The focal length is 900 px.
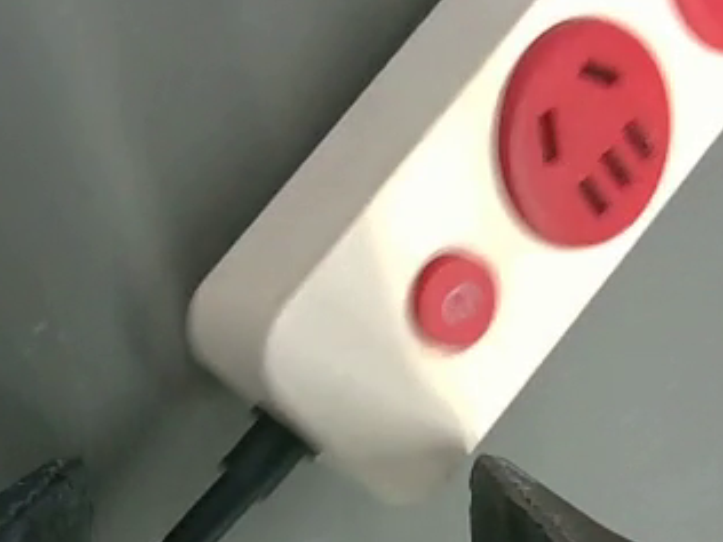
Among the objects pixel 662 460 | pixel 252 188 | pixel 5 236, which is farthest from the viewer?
pixel 662 460

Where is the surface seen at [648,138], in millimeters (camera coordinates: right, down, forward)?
(47, -22, 157)

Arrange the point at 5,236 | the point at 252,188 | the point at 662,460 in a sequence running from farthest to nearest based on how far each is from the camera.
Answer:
the point at 662,460
the point at 252,188
the point at 5,236

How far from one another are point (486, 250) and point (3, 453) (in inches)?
3.33

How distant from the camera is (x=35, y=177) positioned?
0.14m

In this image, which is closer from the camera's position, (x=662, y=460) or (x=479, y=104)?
(x=479, y=104)

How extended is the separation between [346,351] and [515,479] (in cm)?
3.2

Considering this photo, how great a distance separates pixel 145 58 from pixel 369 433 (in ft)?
0.23

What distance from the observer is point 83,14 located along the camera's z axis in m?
0.14

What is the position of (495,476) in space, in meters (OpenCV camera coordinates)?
(0.020, 0.031, 0.136)

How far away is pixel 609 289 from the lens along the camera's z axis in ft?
0.66

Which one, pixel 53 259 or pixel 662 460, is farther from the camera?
pixel 662 460

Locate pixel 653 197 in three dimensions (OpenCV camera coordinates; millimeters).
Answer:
(50, -12, 162)

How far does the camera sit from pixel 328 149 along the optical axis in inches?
5.99

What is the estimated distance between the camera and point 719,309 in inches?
8.62

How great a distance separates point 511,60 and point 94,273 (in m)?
0.07

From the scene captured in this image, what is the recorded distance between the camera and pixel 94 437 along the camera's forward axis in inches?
5.76

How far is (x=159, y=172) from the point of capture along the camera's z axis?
5.83 inches

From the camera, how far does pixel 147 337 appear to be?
150mm

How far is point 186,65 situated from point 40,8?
0.03 metres

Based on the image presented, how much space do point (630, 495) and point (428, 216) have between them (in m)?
0.11

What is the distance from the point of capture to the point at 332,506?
0.562ft
